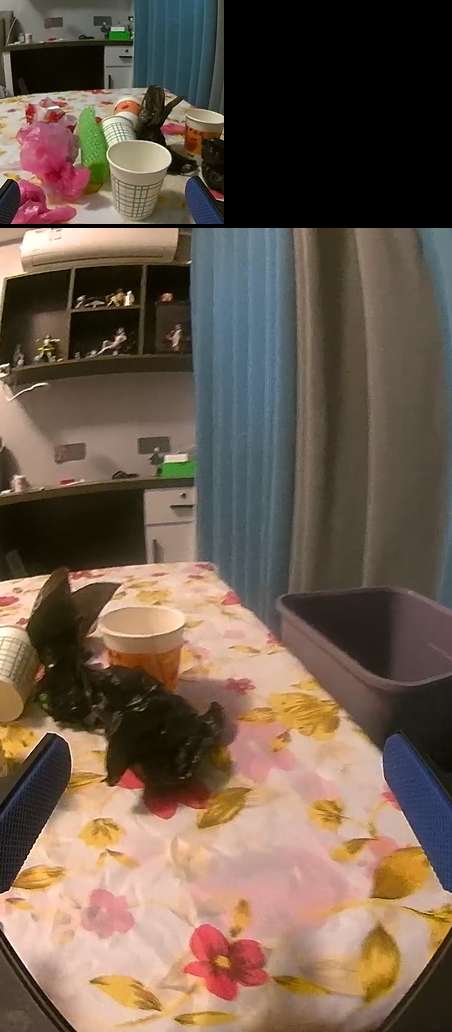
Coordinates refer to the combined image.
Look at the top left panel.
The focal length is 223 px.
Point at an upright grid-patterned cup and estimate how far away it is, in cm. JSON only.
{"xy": [137, 177], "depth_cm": 21.8}
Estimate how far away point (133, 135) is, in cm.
35.0
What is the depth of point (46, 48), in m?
1.663
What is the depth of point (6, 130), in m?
0.484
